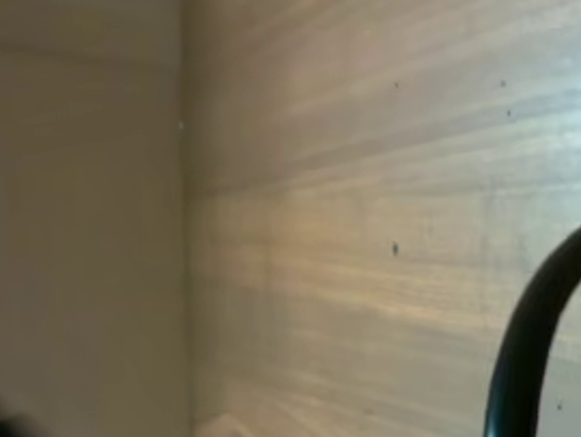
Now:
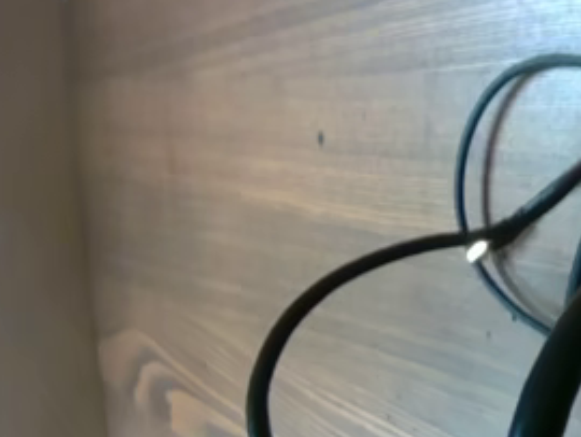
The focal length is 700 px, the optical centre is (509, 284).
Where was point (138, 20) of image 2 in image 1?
[245, 148]
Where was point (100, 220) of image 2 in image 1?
[202, 318]
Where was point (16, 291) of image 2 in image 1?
[128, 381]
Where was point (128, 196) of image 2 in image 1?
[228, 297]
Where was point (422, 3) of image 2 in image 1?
[481, 138]
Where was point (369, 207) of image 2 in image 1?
[435, 308]
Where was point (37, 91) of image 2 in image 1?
[158, 207]
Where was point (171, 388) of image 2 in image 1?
out of view
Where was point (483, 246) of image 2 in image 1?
hidden
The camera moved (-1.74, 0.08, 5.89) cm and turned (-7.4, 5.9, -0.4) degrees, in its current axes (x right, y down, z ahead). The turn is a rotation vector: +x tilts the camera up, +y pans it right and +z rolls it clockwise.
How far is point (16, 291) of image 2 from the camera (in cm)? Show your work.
Match in image 1: (128, 381)
Lens distortion: too large to triangulate
Depth: about 80.7 cm
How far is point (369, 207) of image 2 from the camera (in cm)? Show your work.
Match in image 1: (435, 308)
Lens distortion: small
Corrected for the turn = (435, 308) rotated by (7.4, -5.9, 0.4) degrees = (361, 216)
Parallax in y = 216 - 207 = 9 px, too small to triangulate
Depth: about 47.0 cm
